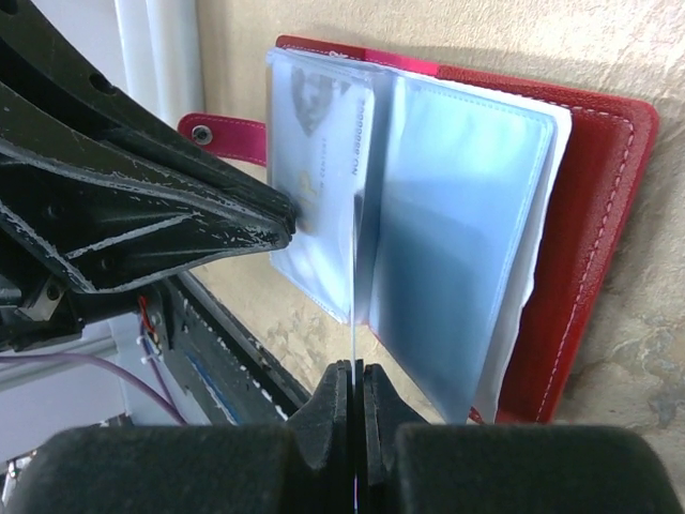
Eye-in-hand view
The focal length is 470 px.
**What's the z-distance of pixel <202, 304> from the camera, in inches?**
15.7 in.

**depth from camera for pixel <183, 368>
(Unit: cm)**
47.8 cm.

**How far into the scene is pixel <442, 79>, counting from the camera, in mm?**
134 mm.

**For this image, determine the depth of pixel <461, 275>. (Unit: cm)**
12.6 cm.

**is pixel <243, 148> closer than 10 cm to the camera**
No.

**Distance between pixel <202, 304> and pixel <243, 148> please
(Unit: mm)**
209 mm.

